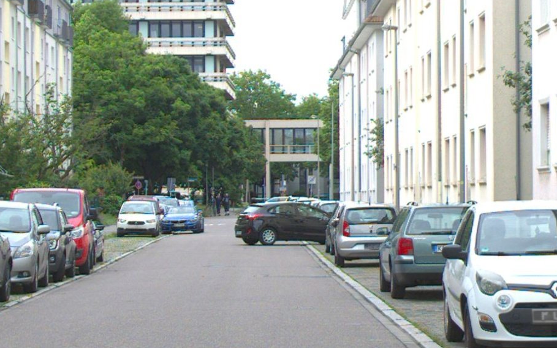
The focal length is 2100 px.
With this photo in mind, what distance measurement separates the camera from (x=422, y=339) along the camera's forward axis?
74.9 feet

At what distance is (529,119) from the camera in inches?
2149

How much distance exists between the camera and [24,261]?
3381 centimetres

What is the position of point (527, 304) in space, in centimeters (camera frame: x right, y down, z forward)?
(230, 120, 1941)

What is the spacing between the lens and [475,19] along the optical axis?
63.6 m

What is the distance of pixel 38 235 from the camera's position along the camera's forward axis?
37.0 meters

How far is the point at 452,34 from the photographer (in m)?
69.8

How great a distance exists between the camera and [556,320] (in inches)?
762

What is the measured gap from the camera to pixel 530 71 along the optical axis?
51.7m

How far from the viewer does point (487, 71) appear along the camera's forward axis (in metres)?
59.6
